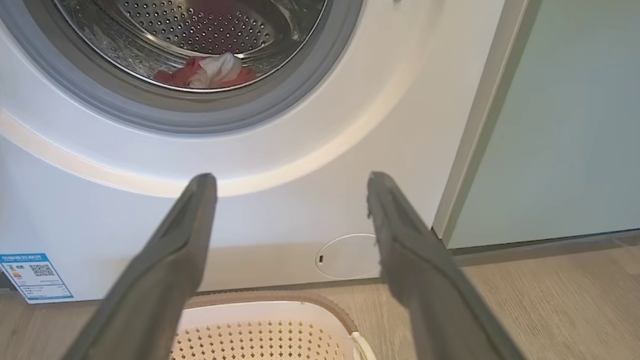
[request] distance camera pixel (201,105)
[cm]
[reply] Its depth is about 41.4 cm.
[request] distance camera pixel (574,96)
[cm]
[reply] Its depth is about 45.9 cm.
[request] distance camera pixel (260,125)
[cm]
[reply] Its depth is about 43.9 cm.
